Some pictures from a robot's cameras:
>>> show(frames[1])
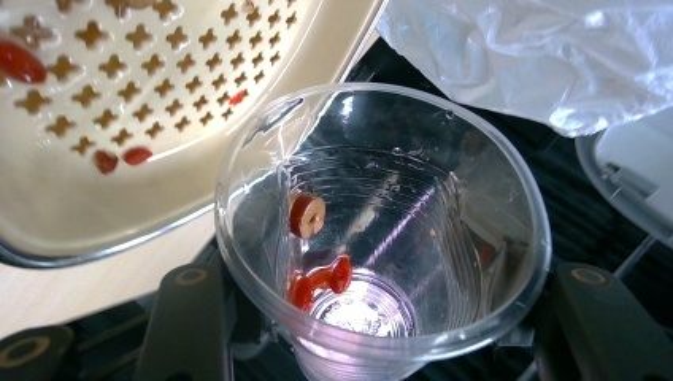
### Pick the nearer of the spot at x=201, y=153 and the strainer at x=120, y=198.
strainer at x=120, y=198

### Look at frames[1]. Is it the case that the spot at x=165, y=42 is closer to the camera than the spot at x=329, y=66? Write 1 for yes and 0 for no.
1

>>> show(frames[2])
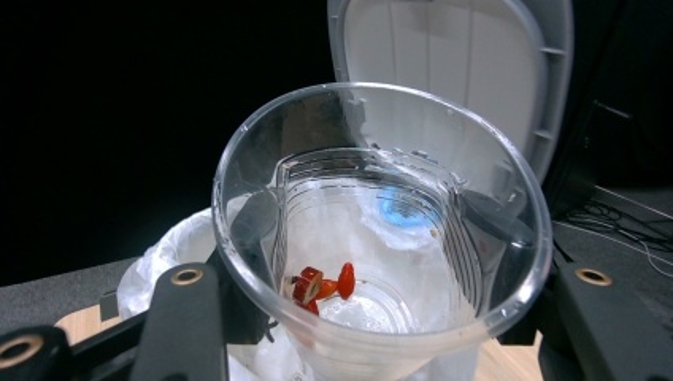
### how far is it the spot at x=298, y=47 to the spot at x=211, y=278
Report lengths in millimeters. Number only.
887

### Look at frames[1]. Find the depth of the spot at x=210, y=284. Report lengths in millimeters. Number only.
67

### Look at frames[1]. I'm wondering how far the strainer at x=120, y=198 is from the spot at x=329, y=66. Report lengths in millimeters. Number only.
102

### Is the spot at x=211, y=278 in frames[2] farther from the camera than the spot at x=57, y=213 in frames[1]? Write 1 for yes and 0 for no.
0

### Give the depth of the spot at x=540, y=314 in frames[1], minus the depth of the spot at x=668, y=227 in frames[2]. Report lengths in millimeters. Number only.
-1635

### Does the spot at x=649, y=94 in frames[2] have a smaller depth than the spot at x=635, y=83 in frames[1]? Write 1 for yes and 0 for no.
0

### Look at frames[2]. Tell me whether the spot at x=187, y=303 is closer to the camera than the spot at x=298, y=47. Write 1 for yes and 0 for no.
1

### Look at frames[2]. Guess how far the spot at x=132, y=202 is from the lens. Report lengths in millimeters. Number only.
888

